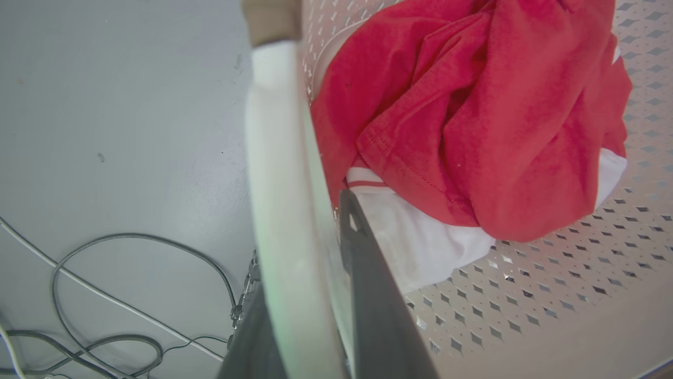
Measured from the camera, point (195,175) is 36 cm away.
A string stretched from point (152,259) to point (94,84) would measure 26 cm.
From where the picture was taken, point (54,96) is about 32 cm away.
